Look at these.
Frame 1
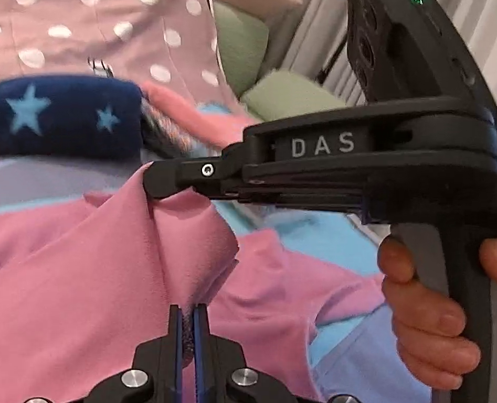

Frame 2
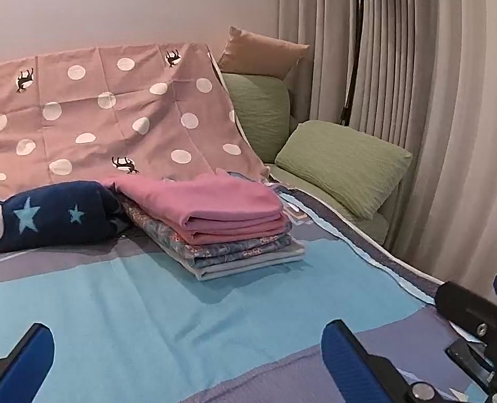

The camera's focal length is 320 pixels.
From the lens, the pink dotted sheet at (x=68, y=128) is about thirty-eight inches away.
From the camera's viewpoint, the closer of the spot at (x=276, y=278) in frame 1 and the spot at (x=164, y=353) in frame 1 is the spot at (x=164, y=353) in frame 1.
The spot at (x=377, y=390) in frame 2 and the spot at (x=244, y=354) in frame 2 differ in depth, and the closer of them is the spot at (x=377, y=390) in frame 2.
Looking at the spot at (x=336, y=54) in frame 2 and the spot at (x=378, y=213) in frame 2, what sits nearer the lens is the spot at (x=378, y=213) in frame 2.
